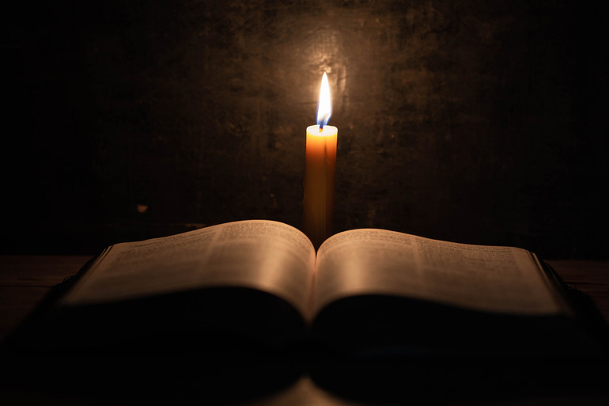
Lengthwise, the candle flame comes in at around 0.03 m.
Measured from the camera, the right page of book near column 433, row 274 is 0.47 m away.
The candle flame near column 324, row 103 lies at a distance from the right page of book near column 433, row 274 of about 0.13 m.
